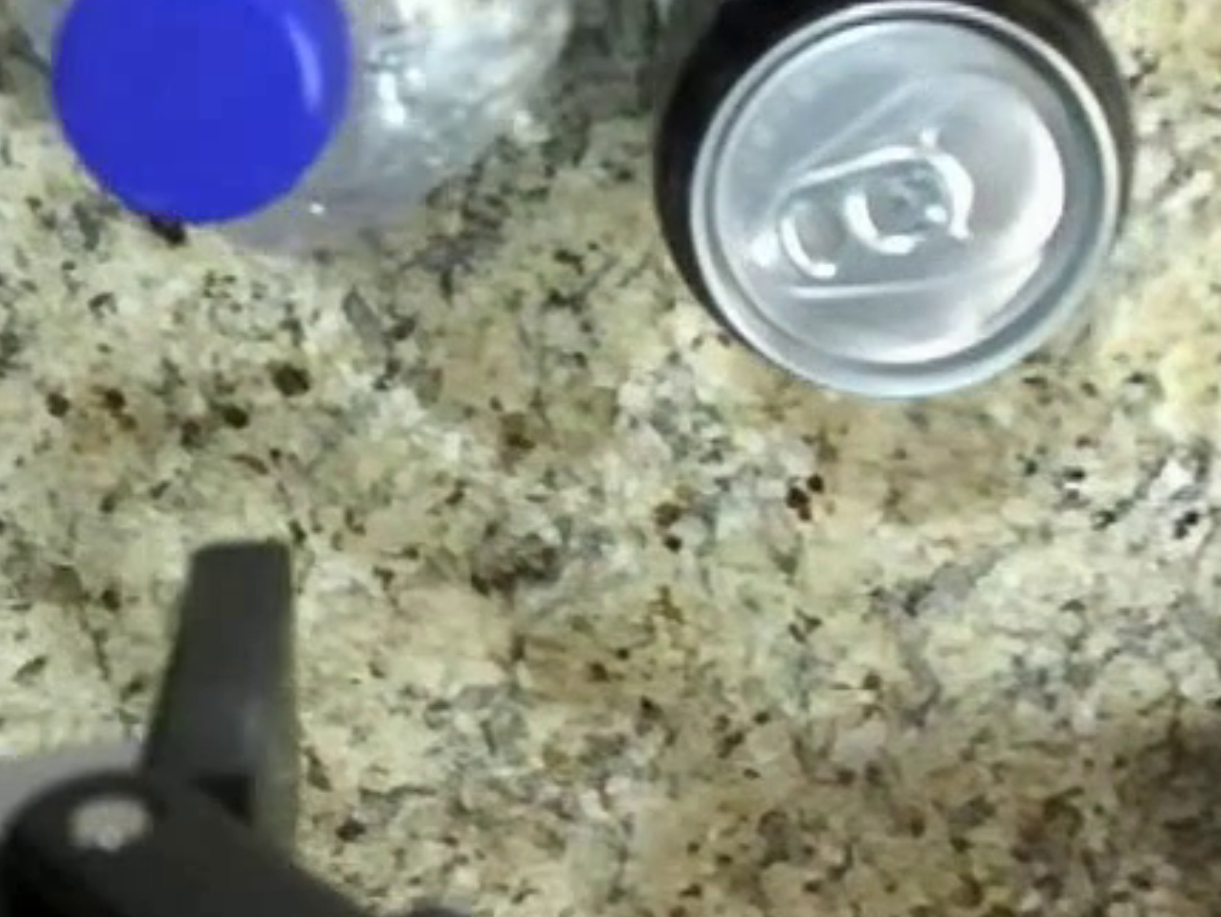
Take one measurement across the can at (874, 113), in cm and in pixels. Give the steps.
True size ~ 6.0 cm
Opposite edges: (668, 83), (1135, 152)
Size in pixels = sqrt((1135 - 668)**2 + (152 - 83)**2) = 472 px
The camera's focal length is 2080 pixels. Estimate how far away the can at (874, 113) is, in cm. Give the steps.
Distance from the camera = focal length * true size / size in pixels = 2080 * 6.0 / 472 = 26.4 cm
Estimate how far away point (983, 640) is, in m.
0.431
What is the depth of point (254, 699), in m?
0.131
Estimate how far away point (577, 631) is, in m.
0.440
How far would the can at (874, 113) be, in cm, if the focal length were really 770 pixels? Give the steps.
Distance from the camera = focal length * true size / size in pixels = 770 * 6.0 / 472 = 9.8 cm
